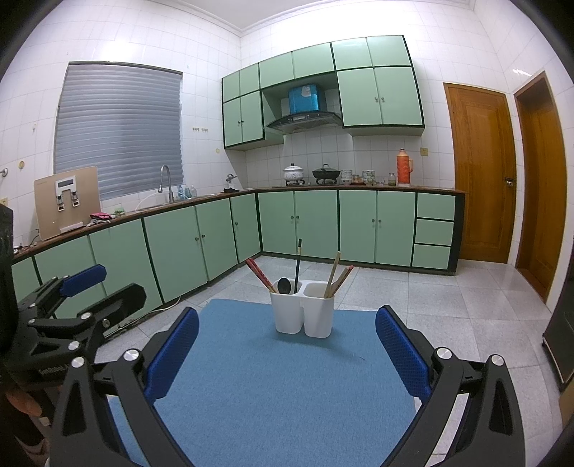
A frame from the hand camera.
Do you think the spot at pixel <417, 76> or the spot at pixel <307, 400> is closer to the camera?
spot at pixel <307, 400>
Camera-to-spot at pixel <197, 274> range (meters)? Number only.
1.76
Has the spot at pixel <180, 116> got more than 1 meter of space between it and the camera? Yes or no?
yes
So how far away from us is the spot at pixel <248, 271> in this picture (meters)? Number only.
2.20
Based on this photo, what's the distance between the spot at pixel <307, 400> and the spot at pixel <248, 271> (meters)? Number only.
1.92
